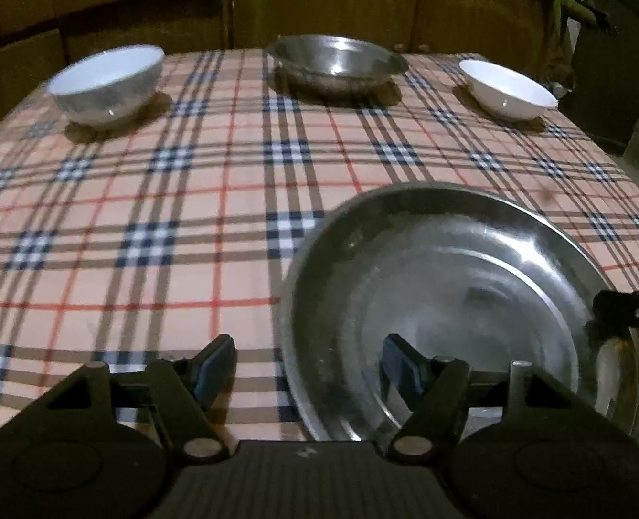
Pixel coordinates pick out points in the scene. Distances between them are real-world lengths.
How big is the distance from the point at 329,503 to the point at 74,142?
38.6 centimetres

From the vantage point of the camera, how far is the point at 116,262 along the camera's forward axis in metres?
0.200

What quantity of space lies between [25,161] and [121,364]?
28.0 centimetres

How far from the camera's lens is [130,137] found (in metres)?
0.298

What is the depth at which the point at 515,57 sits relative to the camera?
657 millimetres

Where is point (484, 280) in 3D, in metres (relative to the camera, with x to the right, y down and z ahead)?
(0.105, 0.014, 0.209)

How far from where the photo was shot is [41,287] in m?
0.179

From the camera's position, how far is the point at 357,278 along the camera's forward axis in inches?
7.69

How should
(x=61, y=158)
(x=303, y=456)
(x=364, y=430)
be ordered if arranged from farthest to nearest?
1. (x=61, y=158)
2. (x=364, y=430)
3. (x=303, y=456)

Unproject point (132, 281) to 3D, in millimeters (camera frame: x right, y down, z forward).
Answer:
(-112, 13, 192)

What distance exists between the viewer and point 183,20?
55.9cm

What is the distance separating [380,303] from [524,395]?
0.401ft

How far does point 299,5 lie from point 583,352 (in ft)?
2.326

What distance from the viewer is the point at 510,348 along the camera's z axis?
18.0 centimetres

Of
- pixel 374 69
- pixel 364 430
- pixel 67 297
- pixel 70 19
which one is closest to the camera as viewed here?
pixel 364 430

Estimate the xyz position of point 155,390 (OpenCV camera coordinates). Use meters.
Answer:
(-0.042, 0.034, 0.080)

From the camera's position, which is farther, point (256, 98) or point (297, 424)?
point (256, 98)

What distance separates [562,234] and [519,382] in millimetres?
178

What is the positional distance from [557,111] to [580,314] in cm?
47.8

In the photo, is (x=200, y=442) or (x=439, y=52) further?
(x=439, y=52)

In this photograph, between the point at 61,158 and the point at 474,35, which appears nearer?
the point at 61,158

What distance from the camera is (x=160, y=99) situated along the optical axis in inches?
14.02

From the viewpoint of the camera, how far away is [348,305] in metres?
0.185
